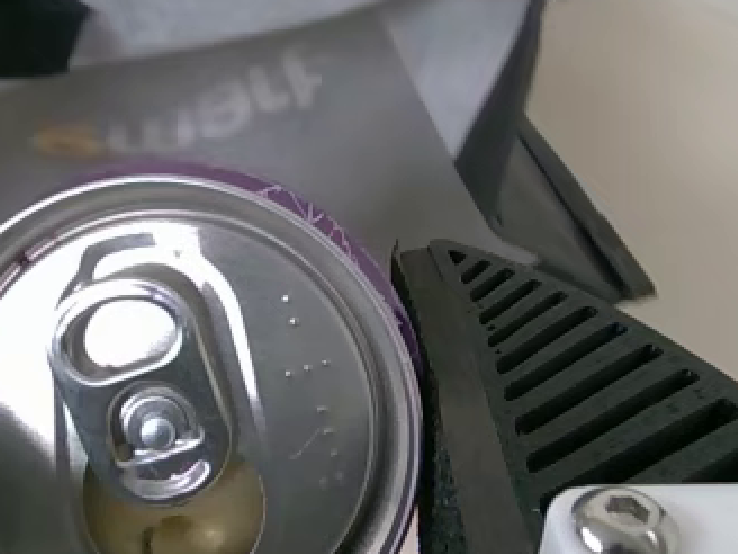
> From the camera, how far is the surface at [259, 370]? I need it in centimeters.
roughly 9.4 cm
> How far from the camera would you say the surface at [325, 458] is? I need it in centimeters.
roughly 9.5 cm
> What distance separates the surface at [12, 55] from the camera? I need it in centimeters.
roughly 23.9 cm
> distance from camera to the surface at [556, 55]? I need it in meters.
roughly 0.493 m
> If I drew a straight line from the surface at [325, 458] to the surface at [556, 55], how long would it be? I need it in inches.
roughly 17.2 in
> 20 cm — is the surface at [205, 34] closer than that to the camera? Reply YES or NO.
NO
